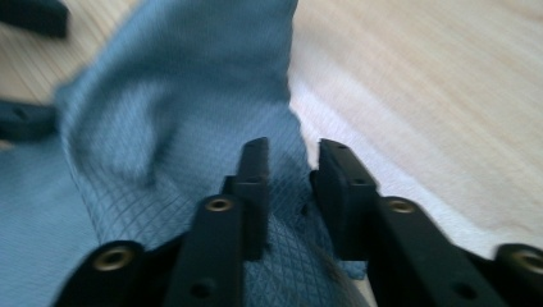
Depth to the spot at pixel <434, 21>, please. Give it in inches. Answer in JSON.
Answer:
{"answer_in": 5.5}
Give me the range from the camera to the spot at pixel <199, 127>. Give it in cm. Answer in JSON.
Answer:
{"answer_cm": 12.2}
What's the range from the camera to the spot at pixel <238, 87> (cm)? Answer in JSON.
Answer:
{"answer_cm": 12.3}
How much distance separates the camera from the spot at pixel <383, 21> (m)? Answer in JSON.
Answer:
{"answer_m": 0.141}
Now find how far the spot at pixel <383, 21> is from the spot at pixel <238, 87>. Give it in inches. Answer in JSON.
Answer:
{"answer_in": 3.3}
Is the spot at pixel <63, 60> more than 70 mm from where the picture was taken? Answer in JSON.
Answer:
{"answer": true}
